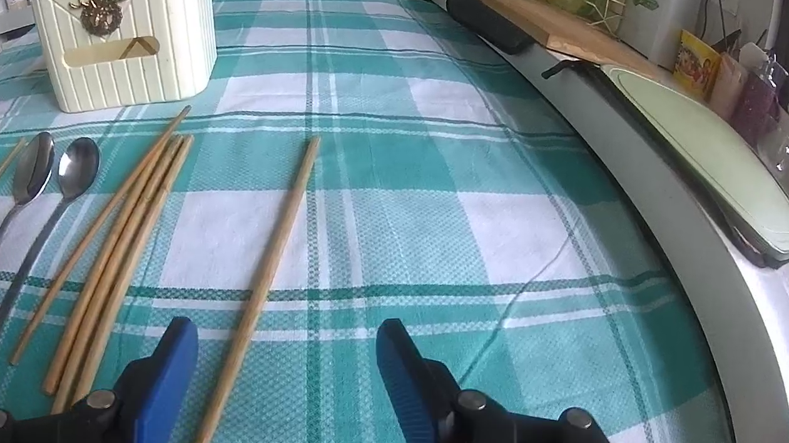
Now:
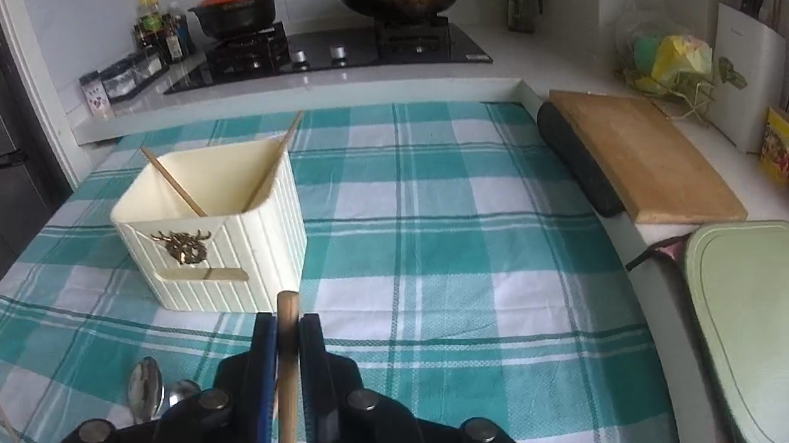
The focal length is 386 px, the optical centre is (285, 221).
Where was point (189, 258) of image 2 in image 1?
[102, 28]
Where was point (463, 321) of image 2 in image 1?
[381, 104]
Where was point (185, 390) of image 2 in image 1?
[81, 146]
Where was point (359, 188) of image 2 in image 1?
[269, 30]
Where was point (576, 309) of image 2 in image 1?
[497, 111]
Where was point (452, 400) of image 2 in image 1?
[381, 155]
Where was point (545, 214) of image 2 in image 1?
[456, 58]
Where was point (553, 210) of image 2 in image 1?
[463, 57]
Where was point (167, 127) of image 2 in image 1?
hidden
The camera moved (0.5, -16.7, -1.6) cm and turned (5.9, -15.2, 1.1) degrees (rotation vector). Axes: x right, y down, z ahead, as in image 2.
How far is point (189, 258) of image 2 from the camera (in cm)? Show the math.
Same point in image 1: (102, 28)
Lens distortion: too large to triangulate
Depth ≈ 33.8 cm
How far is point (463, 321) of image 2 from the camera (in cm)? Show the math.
Same point in image 1: (381, 104)
Lens distortion: too large to triangulate
Depth ≈ 31.9 cm
